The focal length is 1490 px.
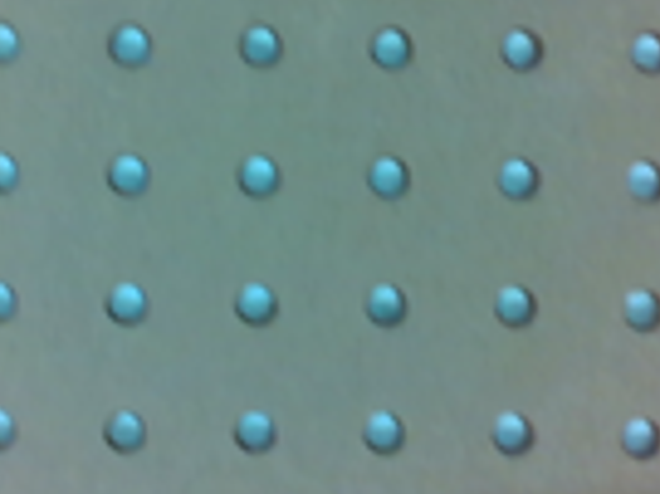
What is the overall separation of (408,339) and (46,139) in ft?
0.255

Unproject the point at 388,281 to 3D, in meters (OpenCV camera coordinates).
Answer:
(0.011, 0.006, 0.284)

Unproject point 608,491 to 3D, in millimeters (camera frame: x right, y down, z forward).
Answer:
(52, 46, 291)

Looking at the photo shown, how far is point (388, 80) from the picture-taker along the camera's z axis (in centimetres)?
28.1

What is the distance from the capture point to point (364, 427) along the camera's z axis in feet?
0.938

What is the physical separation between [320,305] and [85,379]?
0.152 feet

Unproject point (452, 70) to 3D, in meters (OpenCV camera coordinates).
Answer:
(0.023, -0.033, 0.282)

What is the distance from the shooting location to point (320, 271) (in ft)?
0.927

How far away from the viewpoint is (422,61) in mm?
281

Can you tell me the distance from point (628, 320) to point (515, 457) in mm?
34

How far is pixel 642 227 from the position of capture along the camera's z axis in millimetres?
287

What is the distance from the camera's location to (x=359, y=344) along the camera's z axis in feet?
0.933

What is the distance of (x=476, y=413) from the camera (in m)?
0.287

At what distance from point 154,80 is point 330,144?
1.38 inches

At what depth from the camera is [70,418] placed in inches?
11.06

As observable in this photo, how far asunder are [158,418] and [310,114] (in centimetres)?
6.4

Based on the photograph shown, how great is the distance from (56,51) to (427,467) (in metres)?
0.105

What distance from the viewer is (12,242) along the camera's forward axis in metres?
0.278
